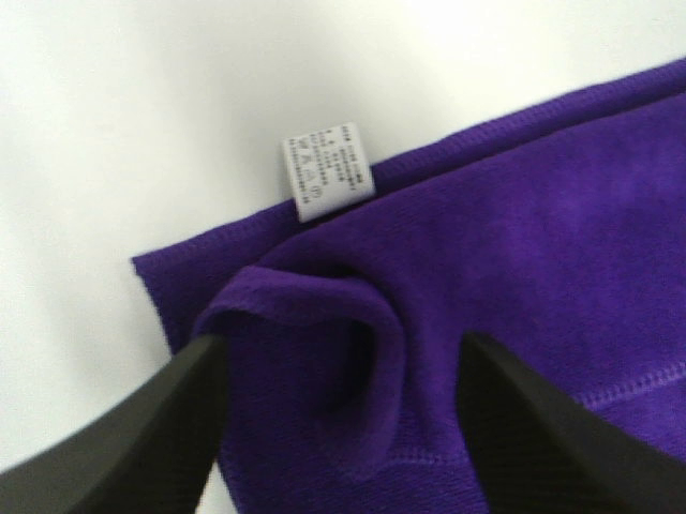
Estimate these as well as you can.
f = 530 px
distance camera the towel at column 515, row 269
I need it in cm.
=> 17.2
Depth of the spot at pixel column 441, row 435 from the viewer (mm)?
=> 165
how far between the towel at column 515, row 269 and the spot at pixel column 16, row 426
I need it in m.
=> 0.161
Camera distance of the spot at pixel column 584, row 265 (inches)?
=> 6.8
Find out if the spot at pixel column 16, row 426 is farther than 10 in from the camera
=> no
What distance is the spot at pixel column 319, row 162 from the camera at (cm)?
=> 17.1
